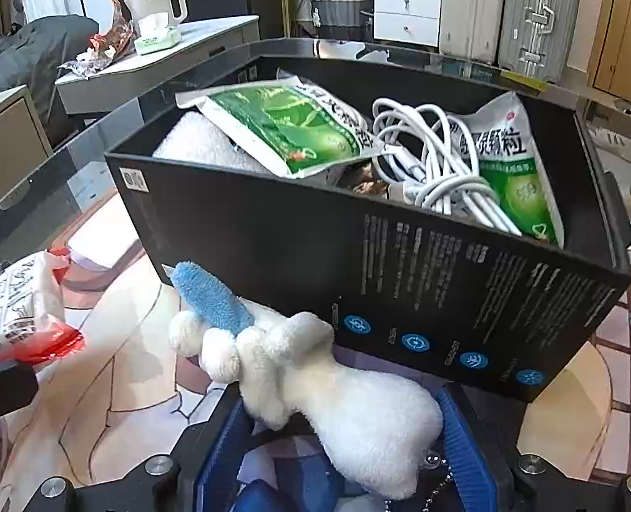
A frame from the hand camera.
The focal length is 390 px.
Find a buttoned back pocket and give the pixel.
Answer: no buttoned back pocket visible
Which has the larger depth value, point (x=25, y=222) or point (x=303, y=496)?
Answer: point (x=25, y=222)
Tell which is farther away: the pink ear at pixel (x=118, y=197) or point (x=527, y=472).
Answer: not in the image
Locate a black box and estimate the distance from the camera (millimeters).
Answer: (x=389, y=264), 106 mm
